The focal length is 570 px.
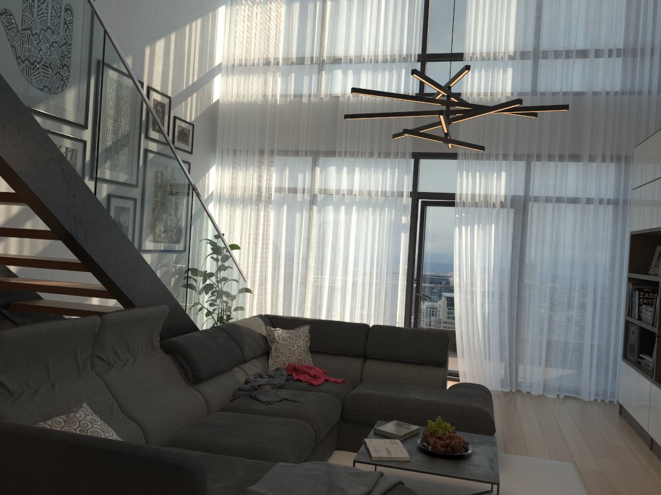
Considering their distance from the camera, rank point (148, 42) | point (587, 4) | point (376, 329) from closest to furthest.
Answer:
1. point (376, 329)
2. point (148, 42)
3. point (587, 4)

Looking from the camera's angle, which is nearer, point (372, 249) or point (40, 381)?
point (40, 381)

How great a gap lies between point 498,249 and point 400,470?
9.67 feet

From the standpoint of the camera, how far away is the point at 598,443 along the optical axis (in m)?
4.42

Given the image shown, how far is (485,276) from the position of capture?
5.88 meters

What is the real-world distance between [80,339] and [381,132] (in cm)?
437

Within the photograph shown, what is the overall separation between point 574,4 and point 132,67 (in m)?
4.39

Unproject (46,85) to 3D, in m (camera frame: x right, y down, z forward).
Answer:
(-1.33, -0.76, 2.67)

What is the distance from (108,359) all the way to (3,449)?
3.00 ft

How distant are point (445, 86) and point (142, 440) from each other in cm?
238

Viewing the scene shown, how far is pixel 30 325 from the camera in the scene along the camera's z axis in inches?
95.4

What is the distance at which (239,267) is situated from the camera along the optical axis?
193 inches

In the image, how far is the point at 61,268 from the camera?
3.28 m

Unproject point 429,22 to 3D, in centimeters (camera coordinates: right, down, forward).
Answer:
(111, -252, 642)

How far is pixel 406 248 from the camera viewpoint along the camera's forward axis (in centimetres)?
616

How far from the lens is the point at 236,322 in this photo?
4423 millimetres

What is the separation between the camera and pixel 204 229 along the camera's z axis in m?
4.27

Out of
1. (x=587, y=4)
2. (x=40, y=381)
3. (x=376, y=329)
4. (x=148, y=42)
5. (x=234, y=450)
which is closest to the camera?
(x=40, y=381)

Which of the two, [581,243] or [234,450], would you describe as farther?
[581,243]

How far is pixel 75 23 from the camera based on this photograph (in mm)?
2833

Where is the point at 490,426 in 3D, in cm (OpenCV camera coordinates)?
(101, 114, 363)

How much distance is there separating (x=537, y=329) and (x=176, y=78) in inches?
177
